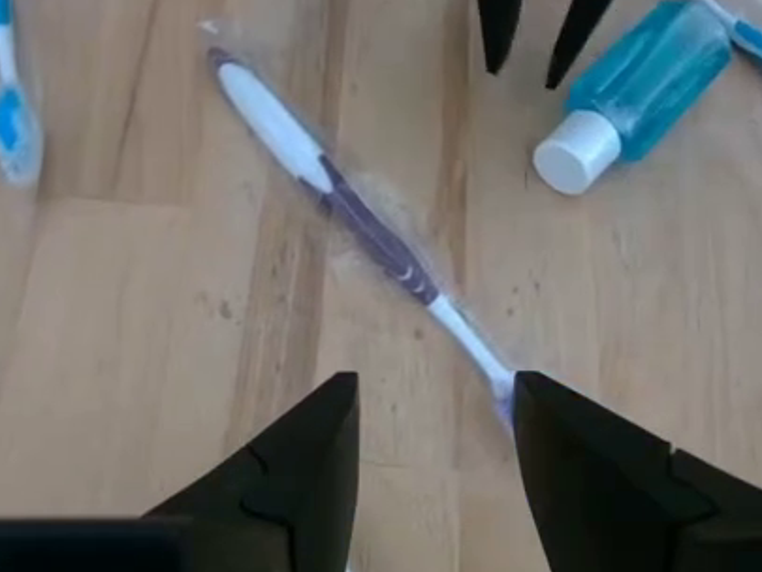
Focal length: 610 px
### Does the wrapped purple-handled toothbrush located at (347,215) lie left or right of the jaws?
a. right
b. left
b. left

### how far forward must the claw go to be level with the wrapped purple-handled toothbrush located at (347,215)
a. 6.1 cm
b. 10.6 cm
b. 10.6 cm

